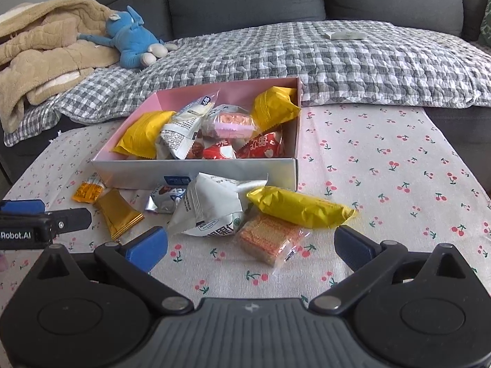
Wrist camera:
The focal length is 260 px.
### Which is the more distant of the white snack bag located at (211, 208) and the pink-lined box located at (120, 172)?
Probably the pink-lined box.

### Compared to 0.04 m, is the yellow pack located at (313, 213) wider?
No.

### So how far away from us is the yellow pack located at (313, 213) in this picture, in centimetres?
The depth is 18.4 cm.

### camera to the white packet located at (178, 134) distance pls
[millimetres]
277 mm.

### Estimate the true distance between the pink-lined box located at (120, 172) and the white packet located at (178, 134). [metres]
It comes to 0.086 m.

